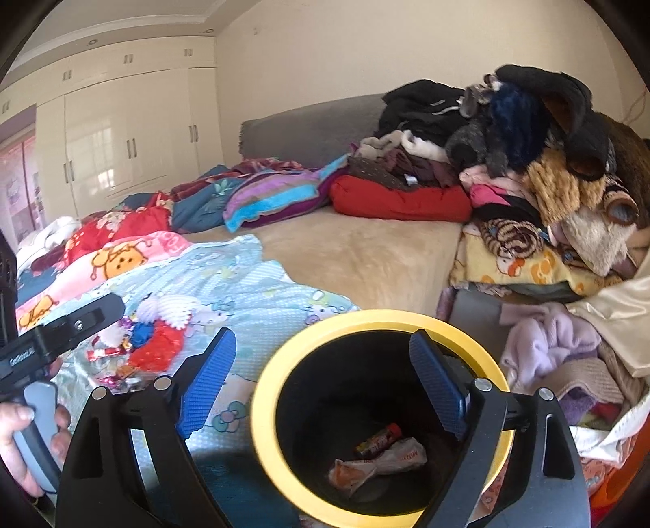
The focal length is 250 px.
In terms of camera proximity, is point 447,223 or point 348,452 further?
point 447,223

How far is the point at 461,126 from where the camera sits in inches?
26.80

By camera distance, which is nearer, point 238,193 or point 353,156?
point 238,193

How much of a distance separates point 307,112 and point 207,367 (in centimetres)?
197.5

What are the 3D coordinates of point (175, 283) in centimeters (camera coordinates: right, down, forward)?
(-33.4, 3.8, 49.3)

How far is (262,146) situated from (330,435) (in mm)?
2188

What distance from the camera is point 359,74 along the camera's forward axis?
1403 millimetres

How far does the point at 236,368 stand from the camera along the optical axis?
0.973 ft

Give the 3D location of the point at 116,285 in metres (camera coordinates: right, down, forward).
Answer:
(-0.584, 0.052, 0.524)

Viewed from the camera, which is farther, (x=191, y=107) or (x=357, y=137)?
(x=191, y=107)

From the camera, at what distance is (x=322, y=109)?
61.34 inches

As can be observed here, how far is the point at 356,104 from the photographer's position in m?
1.393

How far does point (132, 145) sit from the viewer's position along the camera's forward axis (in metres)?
1.878

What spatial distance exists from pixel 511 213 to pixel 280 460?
0.811 meters

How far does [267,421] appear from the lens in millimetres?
193

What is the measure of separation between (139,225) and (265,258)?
24.02 inches

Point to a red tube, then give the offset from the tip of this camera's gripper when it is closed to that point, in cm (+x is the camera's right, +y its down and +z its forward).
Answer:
[378, 439], offset (9.7, 26.8, 22.7)

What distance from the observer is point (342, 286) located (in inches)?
18.55

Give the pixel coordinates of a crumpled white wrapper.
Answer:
(378,463)
